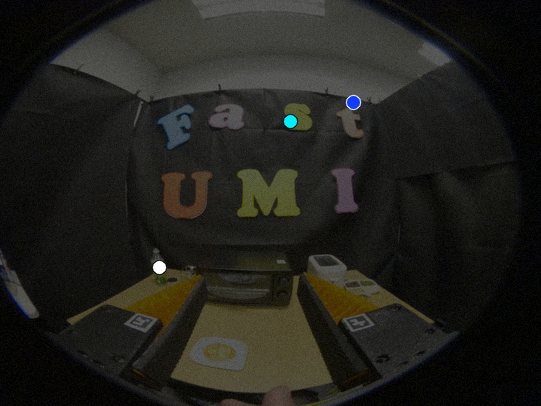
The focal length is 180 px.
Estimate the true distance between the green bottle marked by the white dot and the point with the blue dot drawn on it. approx. 1.728 m
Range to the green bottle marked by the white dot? approx. 0.651 m
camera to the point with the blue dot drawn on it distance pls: approx. 1.122 m
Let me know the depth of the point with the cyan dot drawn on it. approx. 1.093 m
